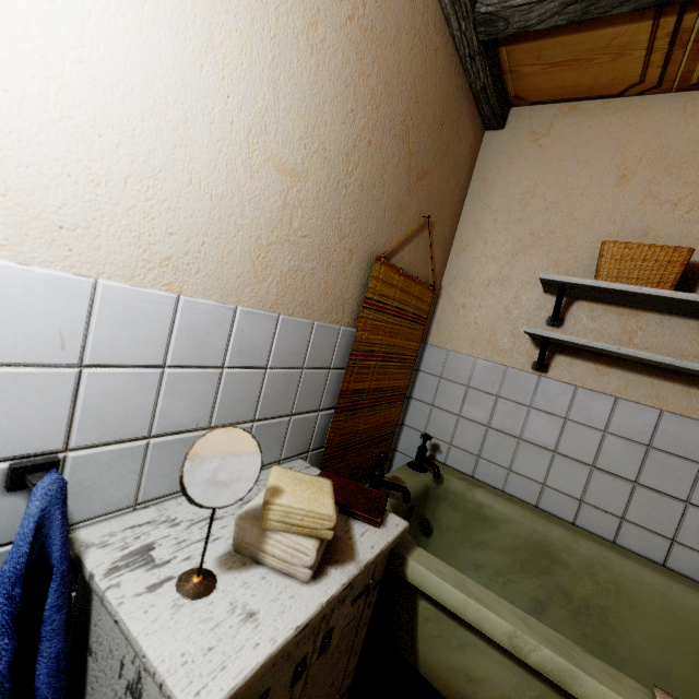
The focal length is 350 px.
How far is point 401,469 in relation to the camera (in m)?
1.90

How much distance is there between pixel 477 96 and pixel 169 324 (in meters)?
1.98

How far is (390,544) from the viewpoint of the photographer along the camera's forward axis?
1.06m

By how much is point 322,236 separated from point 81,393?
2.69 feet

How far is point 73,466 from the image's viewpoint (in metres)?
0.76

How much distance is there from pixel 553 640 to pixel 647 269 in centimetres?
142

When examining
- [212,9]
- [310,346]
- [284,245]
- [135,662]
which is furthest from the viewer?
[310,346]

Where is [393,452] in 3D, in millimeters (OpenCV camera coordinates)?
(295, 688, 2330)

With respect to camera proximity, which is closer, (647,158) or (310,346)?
(310,346)

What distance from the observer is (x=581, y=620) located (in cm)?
160

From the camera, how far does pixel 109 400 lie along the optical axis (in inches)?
30.7

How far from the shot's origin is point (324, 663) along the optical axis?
3.23 feet

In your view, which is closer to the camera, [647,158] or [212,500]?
[212,500]

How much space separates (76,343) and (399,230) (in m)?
1.31

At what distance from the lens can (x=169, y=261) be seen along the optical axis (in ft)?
2.64

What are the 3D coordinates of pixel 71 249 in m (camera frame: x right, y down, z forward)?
(-0.52, -0.19, 0.65)

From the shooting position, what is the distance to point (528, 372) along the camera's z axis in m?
1.93

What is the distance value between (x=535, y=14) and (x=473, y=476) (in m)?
2.15

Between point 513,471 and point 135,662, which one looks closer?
point 135,662

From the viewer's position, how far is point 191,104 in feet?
2.47

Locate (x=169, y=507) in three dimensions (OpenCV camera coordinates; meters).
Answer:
(-0.49, 0.43, 0.95)

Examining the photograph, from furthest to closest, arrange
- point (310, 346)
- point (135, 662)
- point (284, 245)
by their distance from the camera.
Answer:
point (310, 346) → point (284, 245) → point (135, 662)

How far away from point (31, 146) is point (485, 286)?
2.00 m
